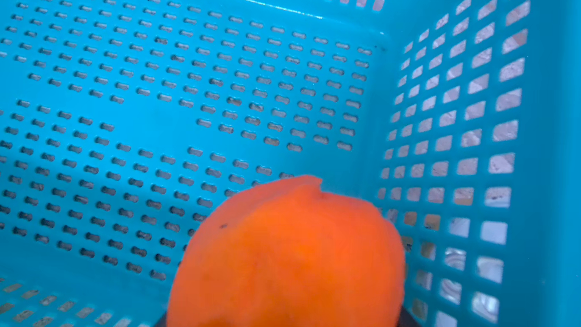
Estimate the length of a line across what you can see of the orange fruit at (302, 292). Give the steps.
Actual size ≈ 6.3 cm
Edge pixels: (170, 292), (404, 292)
Size in pixels = 404 − 170 = 234 px
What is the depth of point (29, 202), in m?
0.181
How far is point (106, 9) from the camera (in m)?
0.201
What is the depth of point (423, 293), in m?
0.114
